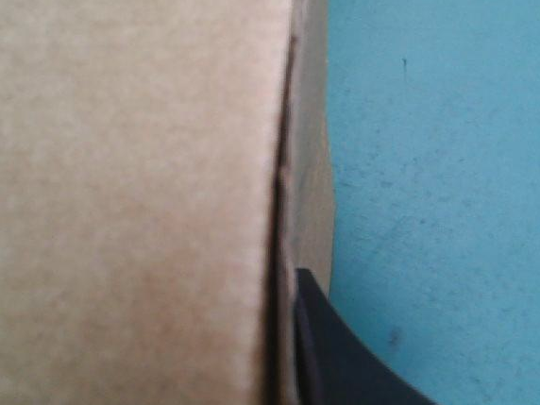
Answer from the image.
At what distance from the camera does the surface at [373, 75] appear? Answer in mm. The surface at [373, 75] sits about 242 mm away.
depth from camera for the surface at [288, 288]
Answer in mm. The camera is 94 mm from the surface at [288, 288].
i need the depth for the surface at [514, 90]
Answer in mm. I'd estimate 231 mm.
Has the surface at [341, 172] got more than 450 mm of space between it and the camera? No
The surface at [448, 217] and the surface at [318, 326]: which of them is farther from the lens? The surface at [448, 217] is further.
So is the surface at [458, 256] further from the camera than 100 mm, would you say? Yes
Give me the direct distance from the surface at [514, 90] to the surface at [373, 75]. Answer in mm. Approximately 68 mm.
What's the distance between the surface at [341, 172] and the surface at [458, 256]? Answer in mm. Around 68 mm.
